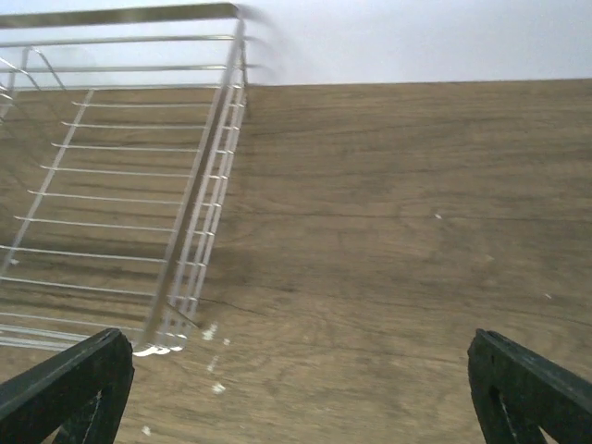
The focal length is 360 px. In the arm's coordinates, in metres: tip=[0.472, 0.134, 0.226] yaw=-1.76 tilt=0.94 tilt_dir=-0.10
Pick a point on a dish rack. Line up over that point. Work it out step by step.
Dish rack: pixel (116, 166)
Where the gripper would land: (334, 395)
Error right in the picture ≈ -0.233 m
Error up in the picture ≈ 0.232 m
Picture right, in the arm's axes = (cos(yaw), sin(yaw)) = (cos(-1.76), sin(-1.76)) = (-0.188, -0.982)
Picture up, in the arm's axes = (-sin(yaw), cos(yaw)) = (0.982, -0.188)
Move = error right × picture right + error up × picture up = -0.233 × (-0.188, -0.982) + 0.232 × (0.982, -0.188) = (0.272, 0.185) m
Target = tip + move = (0.472, 0.134) + (0.272, 0.185) = (0.744, 0.319) m
Distance to move = √(0.272² + 0.185²) = 0.329 m
Already lined up (within 0.02 m)? 0.329 ≥ 0.02, so no
